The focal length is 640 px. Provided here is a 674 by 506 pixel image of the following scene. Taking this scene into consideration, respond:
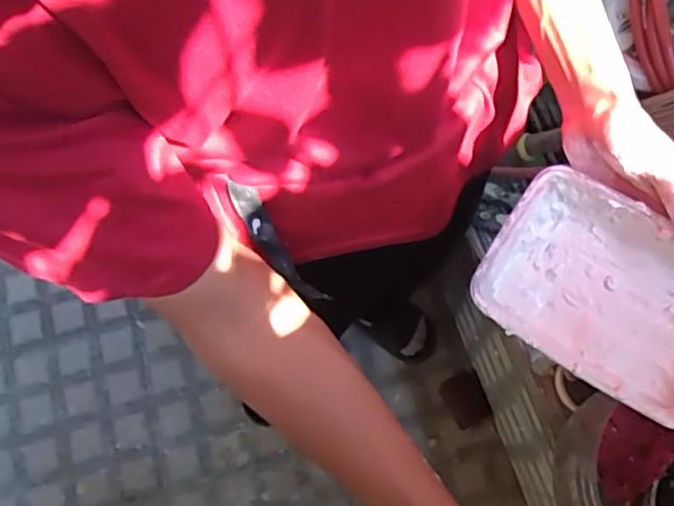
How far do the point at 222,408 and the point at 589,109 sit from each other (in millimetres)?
1216

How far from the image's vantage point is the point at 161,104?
0.305 m

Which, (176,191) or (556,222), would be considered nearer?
(176,191)

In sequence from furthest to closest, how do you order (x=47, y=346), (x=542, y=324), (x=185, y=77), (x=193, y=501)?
1. (x=47, y=346)
2. (x=193, y=501)
3. (x=542, y=324)
4. (x=185, y=77)

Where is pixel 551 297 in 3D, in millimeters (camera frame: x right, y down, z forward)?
(153, 31, 439)

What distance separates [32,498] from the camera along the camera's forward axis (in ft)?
4.707

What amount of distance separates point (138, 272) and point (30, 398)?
1327 millimetres

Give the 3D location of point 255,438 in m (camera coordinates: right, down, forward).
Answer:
(-0.176, 0.409, 1.436)

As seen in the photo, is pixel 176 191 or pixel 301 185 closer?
pixel 176 191

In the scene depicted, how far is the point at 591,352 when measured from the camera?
1.380ft

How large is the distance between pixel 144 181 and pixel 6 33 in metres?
0.102

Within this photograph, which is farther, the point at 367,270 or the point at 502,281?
the point at 367,270

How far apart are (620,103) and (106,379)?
136.5cm

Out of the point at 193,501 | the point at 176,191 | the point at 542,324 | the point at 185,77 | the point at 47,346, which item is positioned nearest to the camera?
the point at 185,77

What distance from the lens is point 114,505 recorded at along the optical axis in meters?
1.418

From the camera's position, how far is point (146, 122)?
0.308 meters

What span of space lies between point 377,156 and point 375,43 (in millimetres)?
114

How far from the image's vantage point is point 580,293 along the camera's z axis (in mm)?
432

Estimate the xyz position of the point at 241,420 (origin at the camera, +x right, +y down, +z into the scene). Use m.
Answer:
(-0.206, 0.374, 1.450)

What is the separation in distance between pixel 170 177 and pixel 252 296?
105mm

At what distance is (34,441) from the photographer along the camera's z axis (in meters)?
1.474

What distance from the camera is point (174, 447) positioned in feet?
4.711

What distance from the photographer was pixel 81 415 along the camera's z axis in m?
1.484
